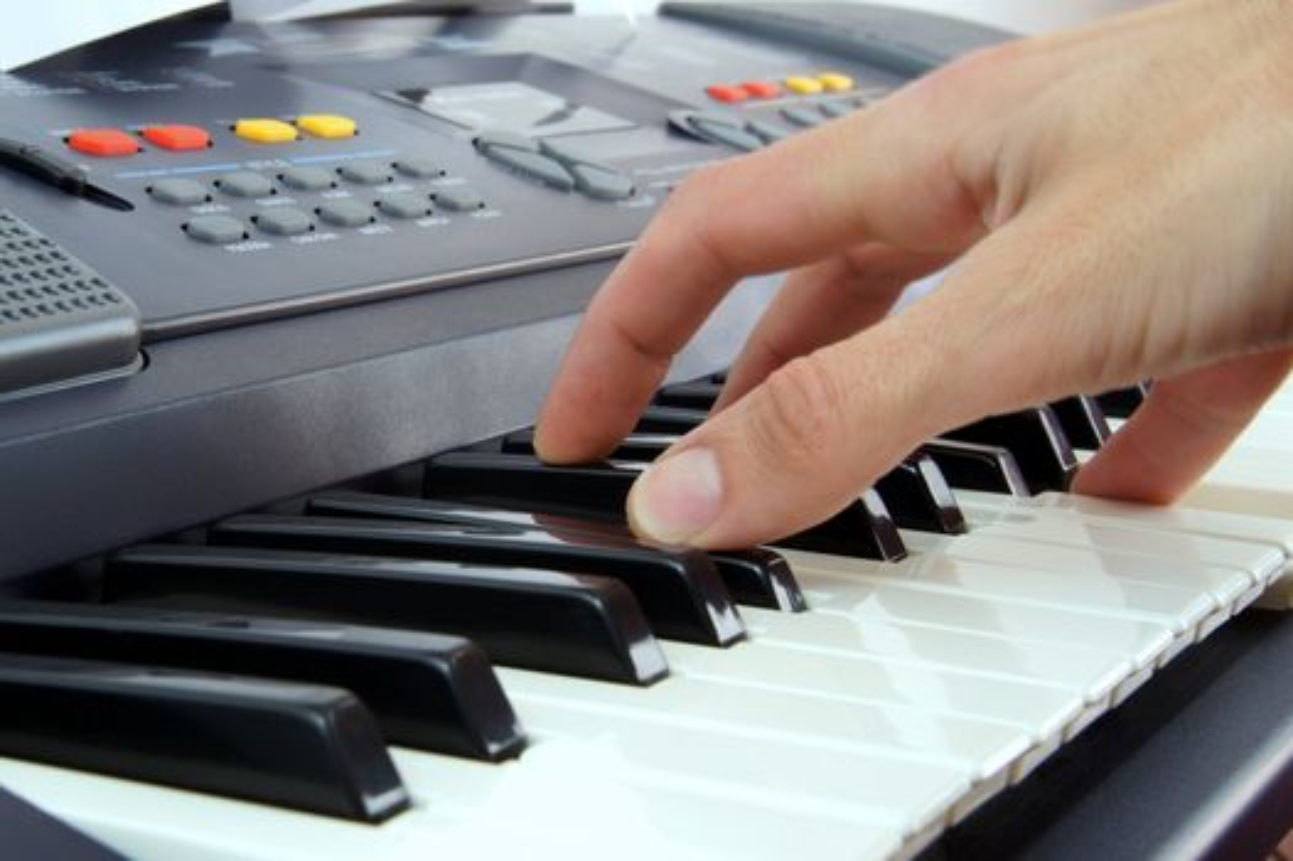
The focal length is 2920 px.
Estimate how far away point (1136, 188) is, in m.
0.386
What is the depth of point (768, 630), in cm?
38.3
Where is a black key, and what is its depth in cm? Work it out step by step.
Position in the image: (411, 603)
Endpoints: (111, 564), (652, 638)
Apparent size = √((652 − 111)² + (638 − 564)²) = 546 px
Physical size ≈ 7.0 cm
Depth = focal length × physical size ÷ apparent size = 2920 × 7.0 ÷ 546 = 37.4 cm
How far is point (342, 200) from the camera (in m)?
0.475
